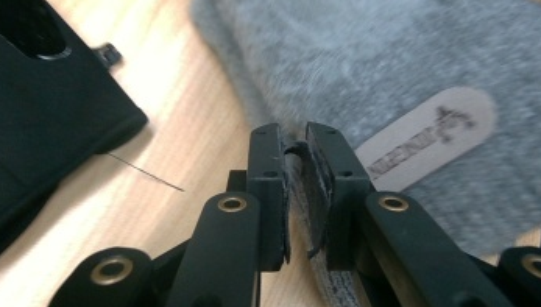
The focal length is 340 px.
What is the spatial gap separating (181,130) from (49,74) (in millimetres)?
58

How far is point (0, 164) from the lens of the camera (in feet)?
0.404

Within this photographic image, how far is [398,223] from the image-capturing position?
0.226ft

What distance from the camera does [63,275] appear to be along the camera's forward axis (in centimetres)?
12.6

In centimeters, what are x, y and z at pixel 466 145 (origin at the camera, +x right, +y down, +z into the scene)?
(6.6, -0.3, 11.3)

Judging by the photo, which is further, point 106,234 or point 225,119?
point 225,119

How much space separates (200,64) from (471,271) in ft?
0.486

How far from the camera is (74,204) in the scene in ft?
0.444

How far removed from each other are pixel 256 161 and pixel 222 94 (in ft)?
0.276

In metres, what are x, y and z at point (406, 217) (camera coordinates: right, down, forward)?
(0.028, 0.013, 0.071)

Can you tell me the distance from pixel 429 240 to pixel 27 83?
6.06 inches

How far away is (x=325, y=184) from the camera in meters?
0.088

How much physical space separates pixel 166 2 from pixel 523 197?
17.9 cm

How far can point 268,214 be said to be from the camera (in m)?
0.084

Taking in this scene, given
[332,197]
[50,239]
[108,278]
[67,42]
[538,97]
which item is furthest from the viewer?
[67,42]

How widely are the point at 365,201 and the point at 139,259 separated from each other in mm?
49

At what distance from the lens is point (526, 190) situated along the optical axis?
0.292ft

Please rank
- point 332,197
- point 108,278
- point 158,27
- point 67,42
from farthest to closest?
1. point 158,27
2. point 67,42
3. point 332,197
4. point 108,278

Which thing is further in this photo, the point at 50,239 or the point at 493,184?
the point at 50,239

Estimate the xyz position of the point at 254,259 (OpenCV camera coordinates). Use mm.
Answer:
(-3, 19, 62)

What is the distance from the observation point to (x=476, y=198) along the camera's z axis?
94 millimetres

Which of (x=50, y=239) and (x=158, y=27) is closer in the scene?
(x=50, y=239)

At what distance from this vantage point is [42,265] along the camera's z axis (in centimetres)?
12.6
